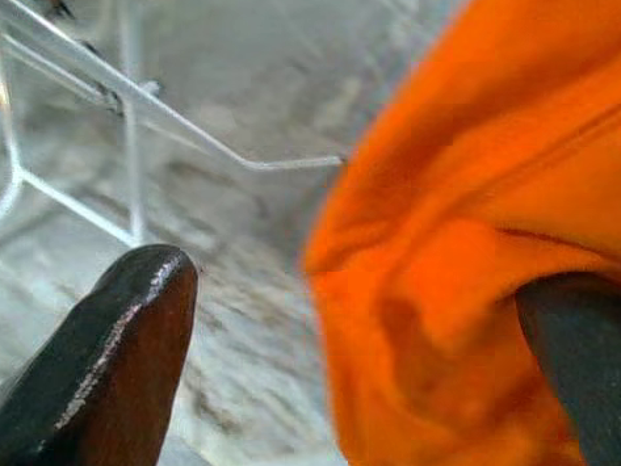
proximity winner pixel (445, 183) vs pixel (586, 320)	pixel (586, 320)
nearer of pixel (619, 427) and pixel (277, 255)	pixel (619, 427)
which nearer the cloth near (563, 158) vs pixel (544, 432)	the cloth near (563, 158)
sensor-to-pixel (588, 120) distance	80 millimeters
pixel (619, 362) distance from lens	70 millimeters
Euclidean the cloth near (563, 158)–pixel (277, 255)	886 millimeters
